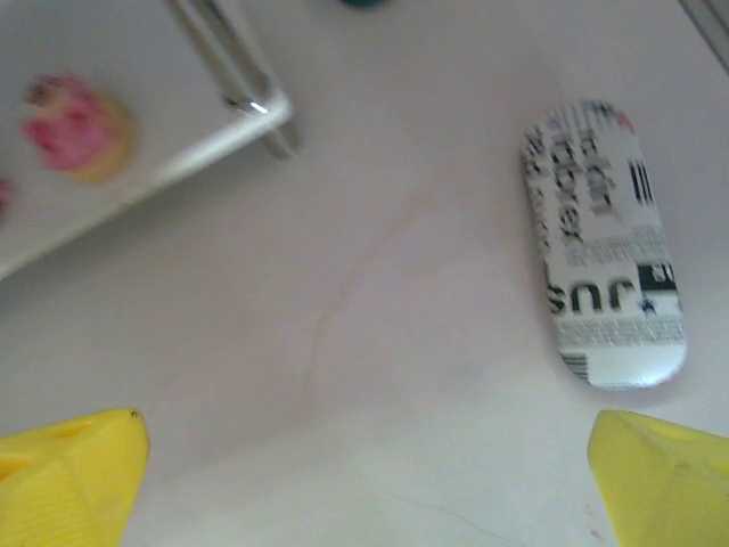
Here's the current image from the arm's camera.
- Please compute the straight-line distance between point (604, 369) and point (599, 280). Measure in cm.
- 4.5 centimetres
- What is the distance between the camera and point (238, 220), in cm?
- 32.0 centimetres
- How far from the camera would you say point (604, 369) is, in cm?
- 22.7 centimetres
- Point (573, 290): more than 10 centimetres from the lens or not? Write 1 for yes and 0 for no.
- 1
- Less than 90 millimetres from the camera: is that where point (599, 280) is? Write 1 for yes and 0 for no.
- 0
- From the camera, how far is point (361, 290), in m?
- 0.289 metres
